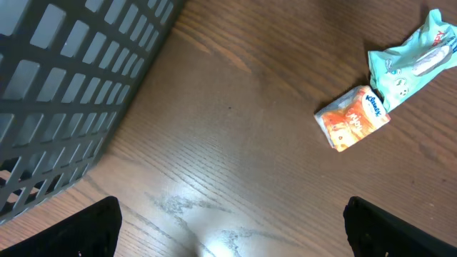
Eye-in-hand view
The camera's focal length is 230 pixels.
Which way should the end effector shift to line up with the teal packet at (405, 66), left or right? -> Right.
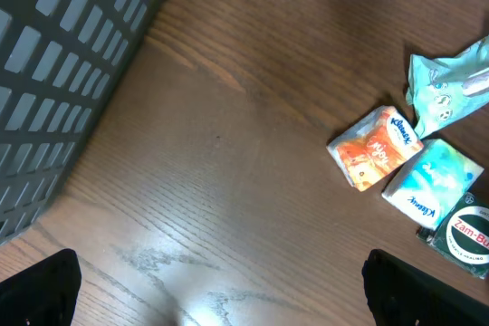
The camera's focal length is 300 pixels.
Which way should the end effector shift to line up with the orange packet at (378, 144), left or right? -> Right.
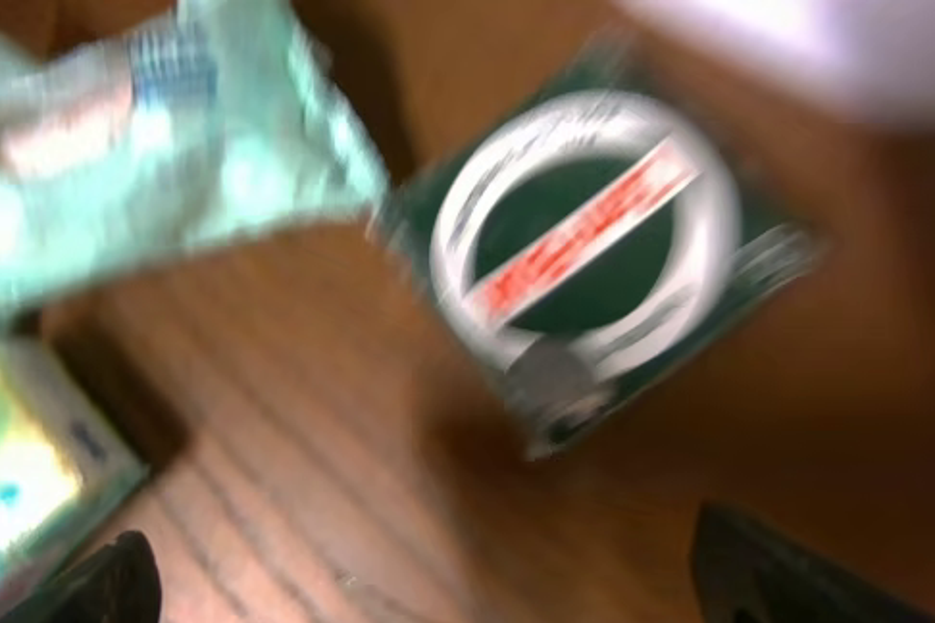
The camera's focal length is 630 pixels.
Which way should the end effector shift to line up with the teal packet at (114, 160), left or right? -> Left.
